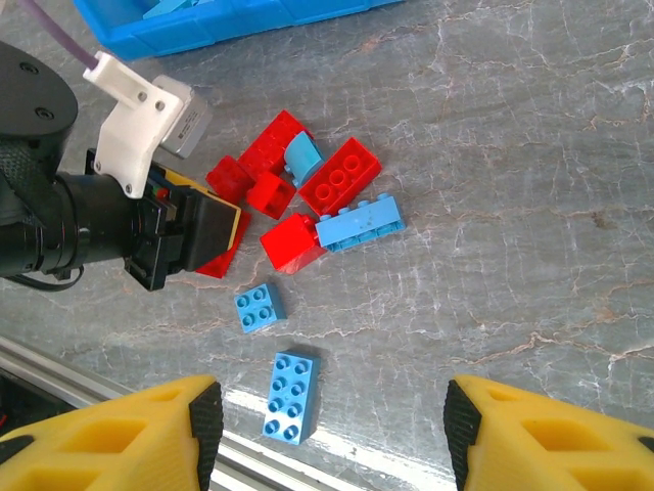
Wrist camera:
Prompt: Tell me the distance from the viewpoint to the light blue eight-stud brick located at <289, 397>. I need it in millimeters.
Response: 305 mm

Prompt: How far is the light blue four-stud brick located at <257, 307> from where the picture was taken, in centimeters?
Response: 32.6 cm

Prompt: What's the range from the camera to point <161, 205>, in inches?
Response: 10.0 in

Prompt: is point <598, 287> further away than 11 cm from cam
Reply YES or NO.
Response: YES

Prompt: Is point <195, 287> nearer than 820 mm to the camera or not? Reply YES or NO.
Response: YES

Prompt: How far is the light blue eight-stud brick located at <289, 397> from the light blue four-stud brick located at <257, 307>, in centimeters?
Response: 7.5 cm

